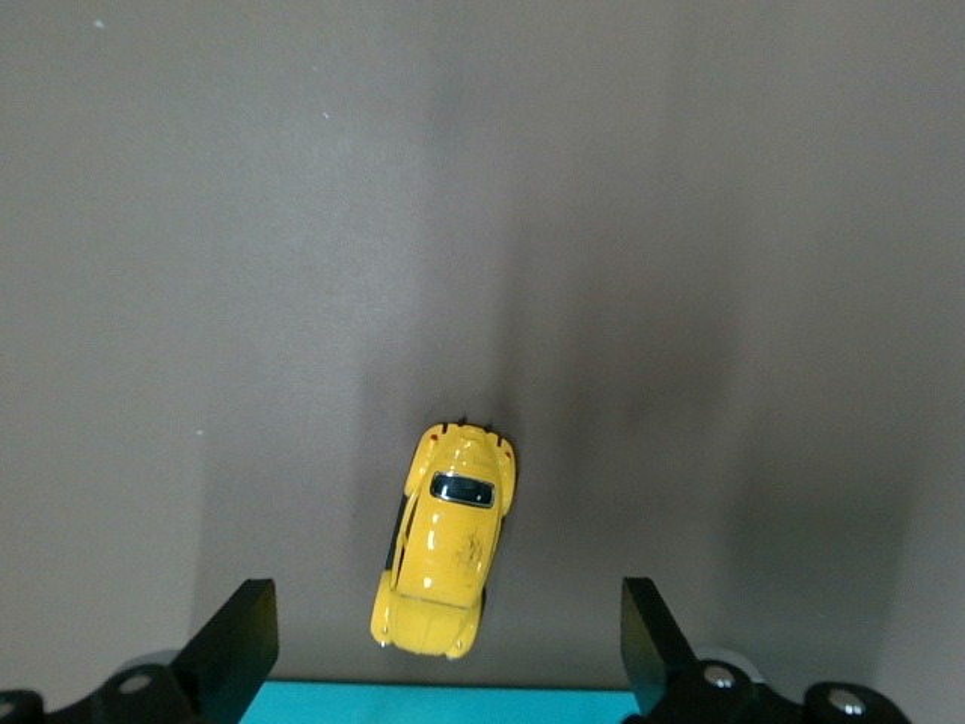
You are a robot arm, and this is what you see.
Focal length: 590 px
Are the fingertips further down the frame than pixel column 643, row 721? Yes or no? No.
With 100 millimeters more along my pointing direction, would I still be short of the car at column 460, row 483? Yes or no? no
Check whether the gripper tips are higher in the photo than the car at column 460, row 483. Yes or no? No.
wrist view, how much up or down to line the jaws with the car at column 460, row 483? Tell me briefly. A correction of 10 millimeters up.
